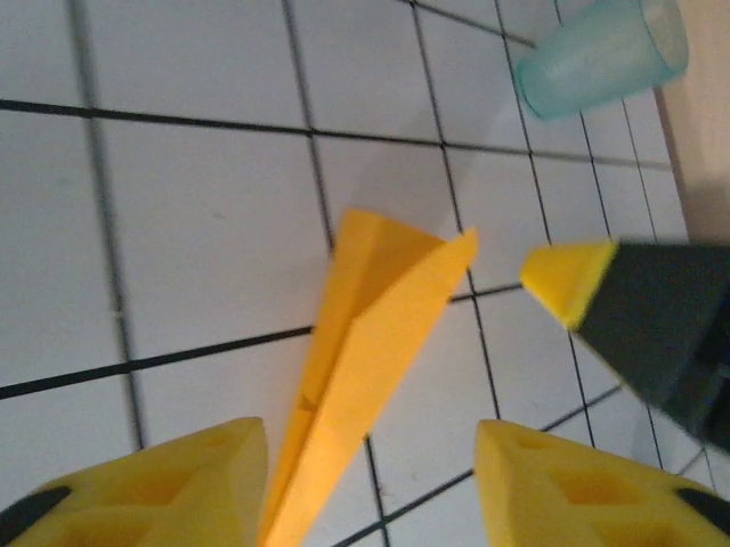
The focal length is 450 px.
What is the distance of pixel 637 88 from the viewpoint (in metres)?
0.308

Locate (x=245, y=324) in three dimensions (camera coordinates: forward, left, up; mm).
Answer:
(198, 51, -21)

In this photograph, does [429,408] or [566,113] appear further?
[566,113]

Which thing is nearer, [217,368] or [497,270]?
[217,368]

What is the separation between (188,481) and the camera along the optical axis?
6.8 cm

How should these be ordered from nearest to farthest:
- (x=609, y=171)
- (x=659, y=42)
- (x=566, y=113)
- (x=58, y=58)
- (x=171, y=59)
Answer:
1. (x=58, y=58)
2. (x=171, y=59)
3. (x=659, y=42)
4. (x=566, y=113)
5. (x=609, y=171)

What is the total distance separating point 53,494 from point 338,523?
0.170 meters

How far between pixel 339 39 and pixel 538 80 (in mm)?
170

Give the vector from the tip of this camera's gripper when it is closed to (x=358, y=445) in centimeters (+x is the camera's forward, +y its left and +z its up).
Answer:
(12.2, 0.3, -4.7)

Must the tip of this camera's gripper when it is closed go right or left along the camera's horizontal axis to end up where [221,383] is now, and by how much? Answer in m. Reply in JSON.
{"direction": "left", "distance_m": 0.060}

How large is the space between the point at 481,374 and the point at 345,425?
10.9 centimetres

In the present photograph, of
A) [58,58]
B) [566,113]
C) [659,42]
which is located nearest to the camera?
[58,58]

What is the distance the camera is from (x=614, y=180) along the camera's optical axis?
433 millimetres

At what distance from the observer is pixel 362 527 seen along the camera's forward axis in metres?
0.214

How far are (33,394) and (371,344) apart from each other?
0.133 m

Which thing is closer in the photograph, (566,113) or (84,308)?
(84,308)

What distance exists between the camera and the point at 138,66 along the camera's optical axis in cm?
18.9

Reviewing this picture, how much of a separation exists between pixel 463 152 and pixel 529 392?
16.9cm

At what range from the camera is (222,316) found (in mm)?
193

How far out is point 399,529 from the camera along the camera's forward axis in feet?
0.742

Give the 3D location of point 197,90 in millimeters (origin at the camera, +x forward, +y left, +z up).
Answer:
(202, 74, 84)

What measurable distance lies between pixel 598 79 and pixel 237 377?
1.006ft

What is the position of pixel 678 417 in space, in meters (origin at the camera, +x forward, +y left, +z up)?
(0.144, -0.101, -0.046)

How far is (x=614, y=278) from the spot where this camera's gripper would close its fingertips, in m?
0.110

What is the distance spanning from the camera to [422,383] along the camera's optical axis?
0.251m

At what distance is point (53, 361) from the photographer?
0.155 meters

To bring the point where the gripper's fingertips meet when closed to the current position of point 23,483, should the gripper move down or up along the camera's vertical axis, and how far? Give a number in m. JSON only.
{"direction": "down", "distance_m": 0.033}
